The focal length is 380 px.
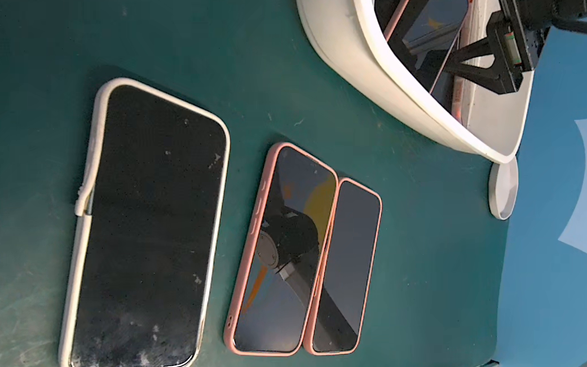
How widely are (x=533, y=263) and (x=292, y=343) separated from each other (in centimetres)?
58.2

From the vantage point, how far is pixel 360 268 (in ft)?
1.189

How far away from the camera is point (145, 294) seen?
0.219 metres

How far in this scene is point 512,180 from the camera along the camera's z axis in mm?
640

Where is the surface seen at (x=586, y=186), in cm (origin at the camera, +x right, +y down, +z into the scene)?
(52.4, 0.6, 63.3)

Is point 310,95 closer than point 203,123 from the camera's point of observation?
No

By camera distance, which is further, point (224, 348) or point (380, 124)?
point (380, 124)

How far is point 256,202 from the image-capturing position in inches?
10.83

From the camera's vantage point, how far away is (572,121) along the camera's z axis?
66.2 cm

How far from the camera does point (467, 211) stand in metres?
0.540

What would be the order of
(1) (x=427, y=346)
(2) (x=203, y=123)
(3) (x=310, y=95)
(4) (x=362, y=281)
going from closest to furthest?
(2) (x=203, y=123), (3) (x=310, y=95), (4) (x=362, y=281), (1) (x=427, y=346)

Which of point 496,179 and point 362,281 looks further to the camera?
point 496,179

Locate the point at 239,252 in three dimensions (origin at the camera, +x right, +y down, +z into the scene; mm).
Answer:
(-37, 47, 270)

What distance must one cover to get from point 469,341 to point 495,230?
0.188 meters

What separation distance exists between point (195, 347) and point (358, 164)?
0.206m

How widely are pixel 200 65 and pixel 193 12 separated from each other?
0.090ft

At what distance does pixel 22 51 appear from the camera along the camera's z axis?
0.621 ft

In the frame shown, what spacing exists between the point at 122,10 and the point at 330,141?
0.565 ft

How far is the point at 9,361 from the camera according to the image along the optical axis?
18.3cm

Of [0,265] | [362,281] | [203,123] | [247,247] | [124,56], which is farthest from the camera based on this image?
[362,281]

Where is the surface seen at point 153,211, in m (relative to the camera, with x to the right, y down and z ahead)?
(-0.078, 0.016, 0.222)

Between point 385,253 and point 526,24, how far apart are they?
228 millimetres

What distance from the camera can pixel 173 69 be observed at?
0.774 ft
